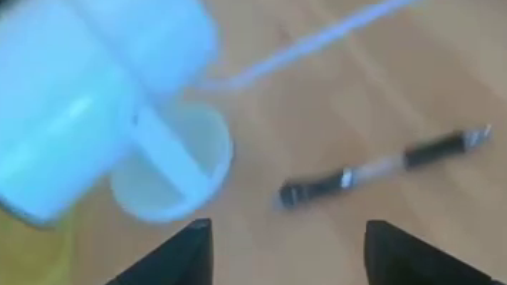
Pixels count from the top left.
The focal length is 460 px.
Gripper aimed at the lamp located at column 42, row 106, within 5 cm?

no

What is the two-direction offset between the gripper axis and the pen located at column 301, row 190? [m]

It's 0.02 m right and 0.07 m down in the gripper's frame.

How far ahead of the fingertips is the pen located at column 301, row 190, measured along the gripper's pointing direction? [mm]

Around 188 mm to go.

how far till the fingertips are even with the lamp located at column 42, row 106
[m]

0.13 m.

